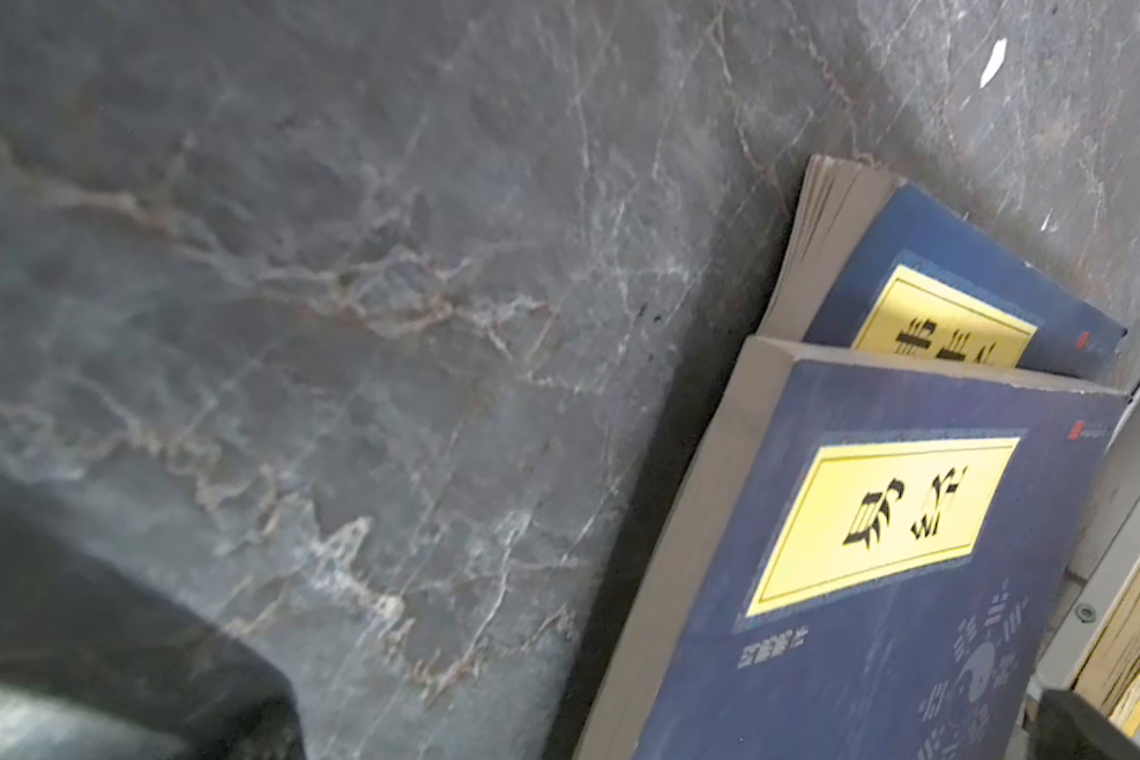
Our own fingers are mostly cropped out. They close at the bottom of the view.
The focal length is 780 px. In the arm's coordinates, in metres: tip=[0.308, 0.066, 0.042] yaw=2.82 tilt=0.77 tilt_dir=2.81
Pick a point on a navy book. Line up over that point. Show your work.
Navy book: pixel (895, 280)
Where the gripper would land: (512, 594)
Gap right in the picture ≈ 0.071 m
Gap up in the picture ≈ 0.031 m
Picture right, in the arm's axes = (cos(yaw), sin(yaw)) = (cos(2.82), sin(2.82)) = (-0.949, 0.316)
Picture up, in the arm's axes = (-sin(yaw), cos(yaw)) = (-0.316, -0.949)
Move = gap right × picture right + gap up × picture up = 0.071 × (-0.949, 0.316) + 0.031 × (-0.316, -0.949) = (-0.077, -0.007) m
Goal = tip + move = (0.308, 0.066) + (-0.077, -0.007) = (0.231, 0.059) m
Distance to move = √((-0.077)² + (-0.007)²) = 0.077 m
Lined up before the move (within 0.02 m)? 0.077 ≥ 0.02, so no
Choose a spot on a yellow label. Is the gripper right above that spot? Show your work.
Yellow label: pixel (888, 511)
Where the gripper would land: (512, 594)
Gap right in the picture ≈ 0.071 m
Gap up in the picture ≈ -0.015 m, after correcting for the viewing angle (in raw pixels, the point is above the landing spot)
Picture right, in the arm's axes = (cos(yaw), sin(yaw)) = (cos(2.82), sin(2.82)) = (-0.949, 0.316)
Picture up, in the arm's axes = (-sin(yaw), cos(yaw)) = (-0.316, -0.949)
Move = gap right × picture right + gap up × picture up = 0.071 × (-0.949, 0.316) + (-0.015) × (-0.316, -0.949) = (-0.063, 0.037) m
Goal = tip + move = (0.308, 0.066) + (-0.063, 0.037) = (0.245, 0.103) m
Distance to move = √((-0.063)² + 0.037²) = 0.073 m
Lined up (within 0.02 m)? 0.073 ≥ 0.02, so no
